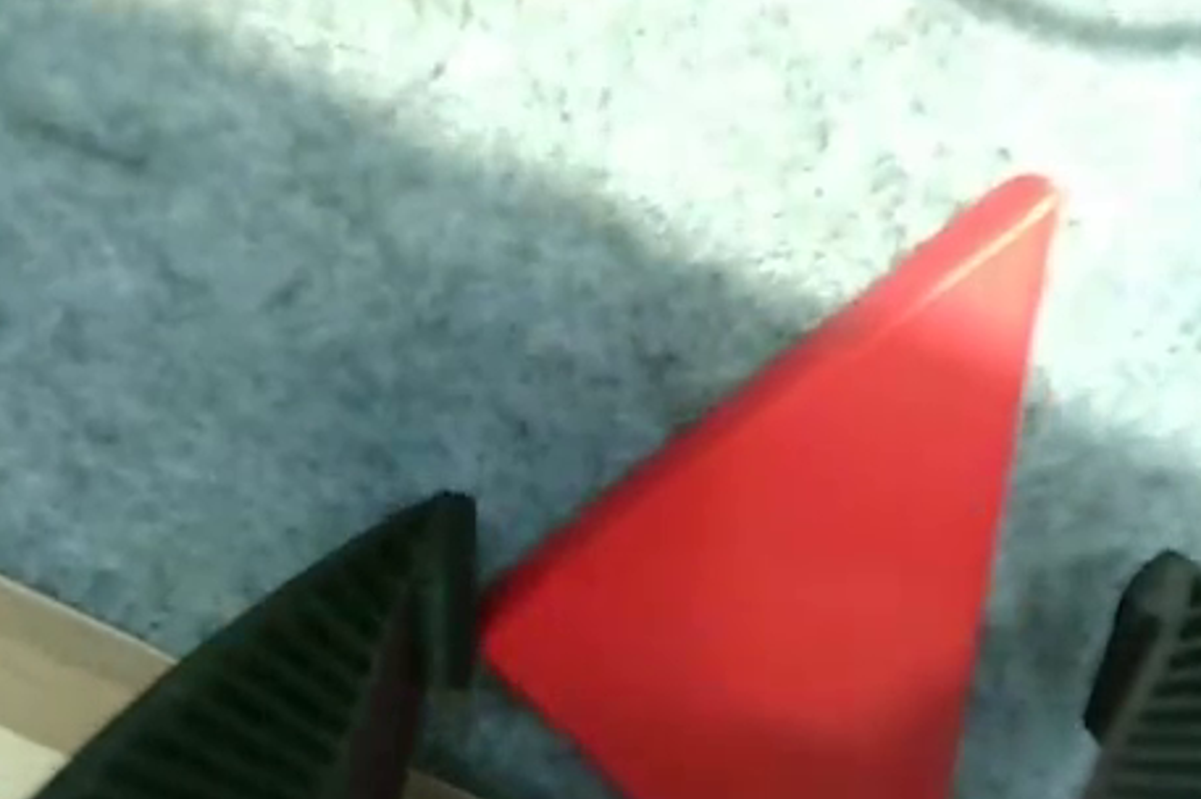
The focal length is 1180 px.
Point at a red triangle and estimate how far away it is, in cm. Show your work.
Location: (747, 629)
Endpoints: (597, 500), (987, 573)
Apparent size = sqrt((987 - 597)**2 + (573 - 500)**2) = 397 px
Actual size ~ 3.6 cm
Distance from the camera = focal length * actual size / apparent size = 1180 * 3.6 / 397 = 10.7 cm
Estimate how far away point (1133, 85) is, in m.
0.108
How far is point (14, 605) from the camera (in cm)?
11.7
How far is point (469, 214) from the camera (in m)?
0.112
